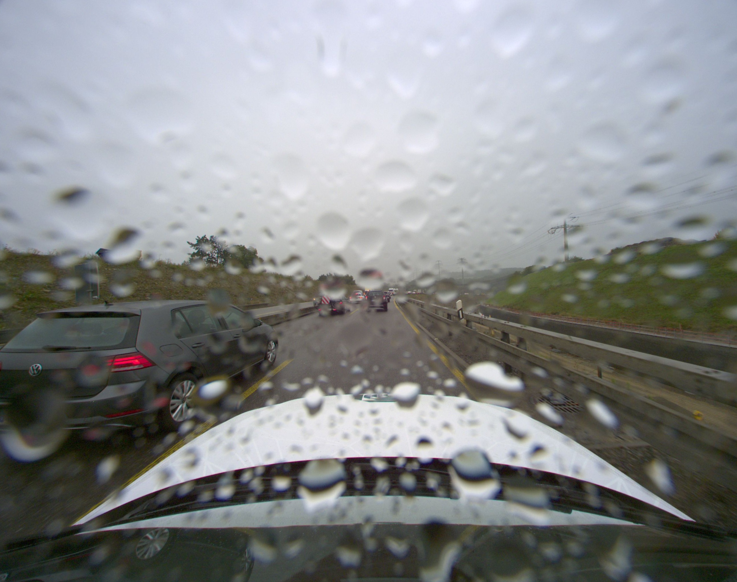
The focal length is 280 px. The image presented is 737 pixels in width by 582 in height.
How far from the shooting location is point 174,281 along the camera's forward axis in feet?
102

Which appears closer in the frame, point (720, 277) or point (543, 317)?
point (720, 277)

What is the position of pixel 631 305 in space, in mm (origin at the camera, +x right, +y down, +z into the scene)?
(53063, 3188, 56847)

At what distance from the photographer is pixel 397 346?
753cm

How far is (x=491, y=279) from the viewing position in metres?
6.10

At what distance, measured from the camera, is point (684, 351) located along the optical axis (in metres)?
38.2

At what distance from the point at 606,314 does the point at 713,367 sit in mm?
26723

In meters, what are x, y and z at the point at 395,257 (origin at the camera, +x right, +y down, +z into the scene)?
(2.48, -3.55, 31.51)

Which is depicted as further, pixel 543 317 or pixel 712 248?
pixel 543 317

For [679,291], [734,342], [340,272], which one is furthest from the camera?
[679,291]

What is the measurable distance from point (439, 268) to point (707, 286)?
67.7 meters

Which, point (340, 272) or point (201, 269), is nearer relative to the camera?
point (340, 272)

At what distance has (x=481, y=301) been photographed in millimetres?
6601

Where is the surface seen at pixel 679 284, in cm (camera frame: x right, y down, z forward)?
(5799, -100, 5231)

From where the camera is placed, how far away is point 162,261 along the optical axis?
34689mm

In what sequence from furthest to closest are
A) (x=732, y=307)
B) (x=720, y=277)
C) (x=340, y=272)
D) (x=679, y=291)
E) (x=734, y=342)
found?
(x=679, y=291) > (x=720, y=277) > (x=732, y=307) > (x=734, y=342) > (x=340, y=272)

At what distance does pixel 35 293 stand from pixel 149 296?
792 cm

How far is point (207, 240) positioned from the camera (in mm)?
71944

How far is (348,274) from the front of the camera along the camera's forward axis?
56.5ft

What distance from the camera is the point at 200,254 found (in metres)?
69.1

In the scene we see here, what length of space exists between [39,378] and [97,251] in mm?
38374

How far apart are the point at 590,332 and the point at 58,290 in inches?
3087

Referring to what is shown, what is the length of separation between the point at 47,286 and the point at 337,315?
19969 millimetres
